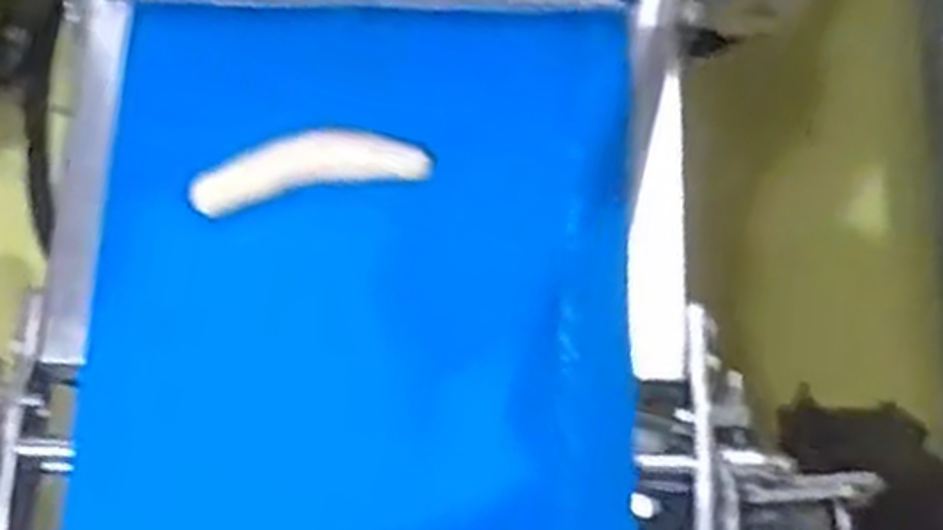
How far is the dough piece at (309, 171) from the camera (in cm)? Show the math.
Edge pixels: (187, 197), (428, 152)
Actual size ≈ 13.8 cm
Size in the image = √((428 − 187)² + (197 − 152)²) = 245 px
Focal length ≈ 1360 px
Distance = focal length × actual size ÷ size in the image = 1360 × 13.8 ÷ 245 = 76.6 cm
